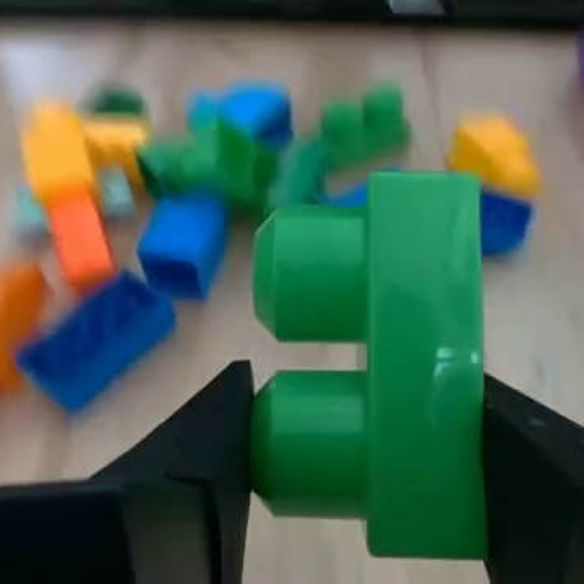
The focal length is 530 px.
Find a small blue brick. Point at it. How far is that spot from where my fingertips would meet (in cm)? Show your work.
Where the fingertips would meet: at (355, 385), depth ≈ 10.9 cm
Small blue brick: at (119, 323), depth ≈ 23.1 cm
Forward = object depth - fingertip depth = 23.1 - 10.9 = 12.2 cm
Right of the fingertips ≈ -9.2 cm
Down from the fingertips ≈ -0.6 cm
Total distance = √(forward² + right² + down²) = √(12.2² + (-9.2)² + (-0.6)²) = 15.3 cm
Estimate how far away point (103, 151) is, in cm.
29.4
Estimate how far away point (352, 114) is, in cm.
31.3
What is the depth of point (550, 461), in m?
0.066
